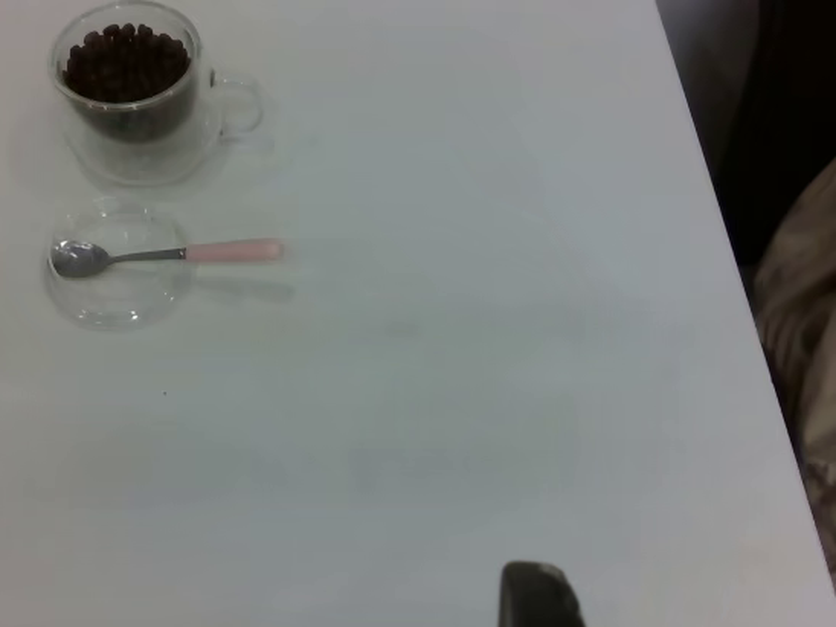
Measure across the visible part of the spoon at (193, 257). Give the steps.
Actual size ≈ 13.5 cm
Opposite edges: (51, 259), (278, 257)
Size in the image = √((278 - 51)² + (259 - 257)²) = 227 px
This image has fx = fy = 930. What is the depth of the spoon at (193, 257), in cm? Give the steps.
Depth = focal length · actual size / size in the image = 930 · 13.5 / 227 = 55.3 cm
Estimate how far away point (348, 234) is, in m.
0.570
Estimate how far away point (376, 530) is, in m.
0.481
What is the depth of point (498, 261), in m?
0.560
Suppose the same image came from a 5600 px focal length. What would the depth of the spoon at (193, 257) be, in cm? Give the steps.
Depth = focal length · actual size / size in the image = 5600 · 13.5 / 227 = 333.0 cm
